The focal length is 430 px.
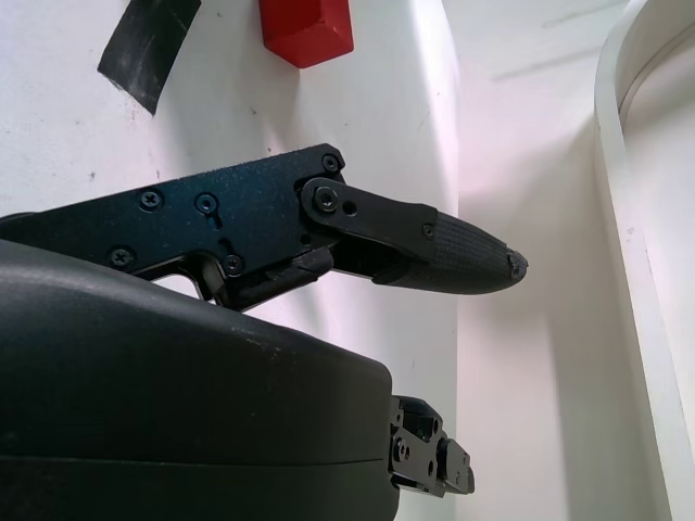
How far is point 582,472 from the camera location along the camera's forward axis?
2.218 ft

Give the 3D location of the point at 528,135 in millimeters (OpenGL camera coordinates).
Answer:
(358, 264, -887)

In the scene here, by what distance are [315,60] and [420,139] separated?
28.1 centimetres

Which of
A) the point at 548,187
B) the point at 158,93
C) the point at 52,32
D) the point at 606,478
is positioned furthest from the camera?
the point at 548,187

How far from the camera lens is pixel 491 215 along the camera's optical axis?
870 millimetres

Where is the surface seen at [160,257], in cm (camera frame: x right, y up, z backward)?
(-3.5, 0.1, -7.5)

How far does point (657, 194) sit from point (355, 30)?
1.975ft

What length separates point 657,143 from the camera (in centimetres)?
73.6

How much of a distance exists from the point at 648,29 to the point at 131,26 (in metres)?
0.816

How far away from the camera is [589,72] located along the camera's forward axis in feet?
2.851

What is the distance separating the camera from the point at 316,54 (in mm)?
310

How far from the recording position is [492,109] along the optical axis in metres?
0.940

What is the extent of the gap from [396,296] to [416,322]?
65 mm

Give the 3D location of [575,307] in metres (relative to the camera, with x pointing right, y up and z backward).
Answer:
(0.383, -0.081, -0.746)

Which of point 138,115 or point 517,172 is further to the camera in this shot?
point 517,172

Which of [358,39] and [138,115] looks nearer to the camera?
[138,115]

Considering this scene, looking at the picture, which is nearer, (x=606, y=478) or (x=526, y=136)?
(x=606, y=478)

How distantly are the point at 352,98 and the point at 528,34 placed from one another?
2.525 feet

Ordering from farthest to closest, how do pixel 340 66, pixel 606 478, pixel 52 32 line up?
pixel 606 478, pixel 340 66, pixel 52 32

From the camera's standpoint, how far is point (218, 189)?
3.22 inches

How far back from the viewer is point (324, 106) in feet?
1.162

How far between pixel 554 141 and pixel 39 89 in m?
0.888

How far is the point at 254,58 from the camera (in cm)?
28.0
